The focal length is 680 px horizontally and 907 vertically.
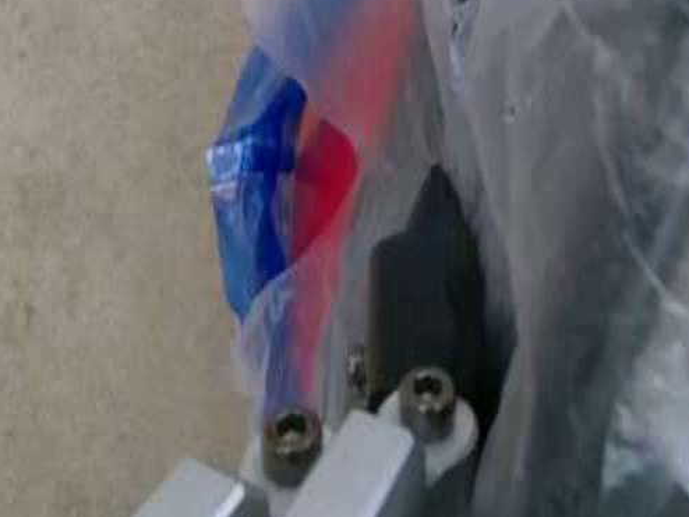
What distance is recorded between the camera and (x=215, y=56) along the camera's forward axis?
0.429 metres

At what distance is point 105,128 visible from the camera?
1.363ft

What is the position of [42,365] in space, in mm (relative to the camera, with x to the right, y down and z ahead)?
(-169, 45, 398)

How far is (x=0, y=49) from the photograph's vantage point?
41.1 cm

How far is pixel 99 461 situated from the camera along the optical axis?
1.307ft

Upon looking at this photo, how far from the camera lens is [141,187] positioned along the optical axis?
415mm

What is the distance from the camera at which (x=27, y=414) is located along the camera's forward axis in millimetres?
395

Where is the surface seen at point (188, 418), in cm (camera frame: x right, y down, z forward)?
(-9.0, 7.0, 41.2)

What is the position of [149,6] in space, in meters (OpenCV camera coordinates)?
(-0.119, -0.117, 0.426)

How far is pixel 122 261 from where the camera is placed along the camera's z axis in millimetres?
410

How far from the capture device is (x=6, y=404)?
39.4 centimetres

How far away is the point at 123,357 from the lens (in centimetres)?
40.5
